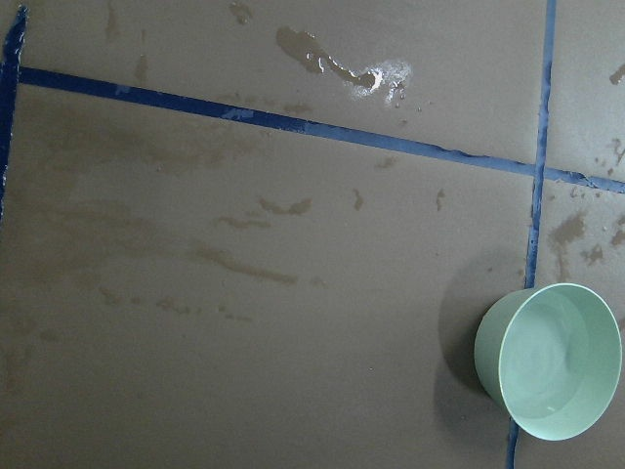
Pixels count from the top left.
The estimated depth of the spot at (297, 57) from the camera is 32 cm.
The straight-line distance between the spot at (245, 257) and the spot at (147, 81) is 13 cm.
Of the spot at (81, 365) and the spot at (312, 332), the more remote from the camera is the spot at (312, 332).
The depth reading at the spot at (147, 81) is 29 cm.
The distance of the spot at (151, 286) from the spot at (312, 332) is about 12 cm.
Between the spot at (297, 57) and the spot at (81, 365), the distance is 25 cm.
